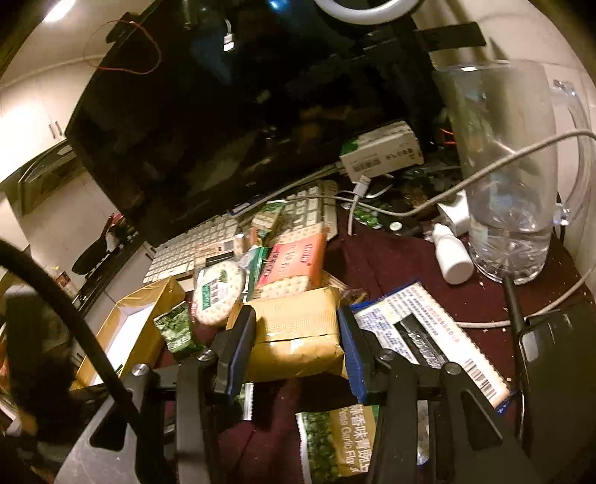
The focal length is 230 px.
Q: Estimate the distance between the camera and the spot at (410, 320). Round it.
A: ~12cm
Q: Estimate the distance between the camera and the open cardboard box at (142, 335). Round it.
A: ~22cm
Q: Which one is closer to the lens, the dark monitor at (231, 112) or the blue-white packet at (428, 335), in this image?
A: The blue-white packet
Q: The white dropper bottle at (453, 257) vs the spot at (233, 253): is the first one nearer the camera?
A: Yes
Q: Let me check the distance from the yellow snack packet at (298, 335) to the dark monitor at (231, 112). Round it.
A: ~34cm
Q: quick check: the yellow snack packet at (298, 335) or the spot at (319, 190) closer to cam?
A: The yellow snack packet at (298, 335)
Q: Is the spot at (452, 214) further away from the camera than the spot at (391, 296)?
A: Yes
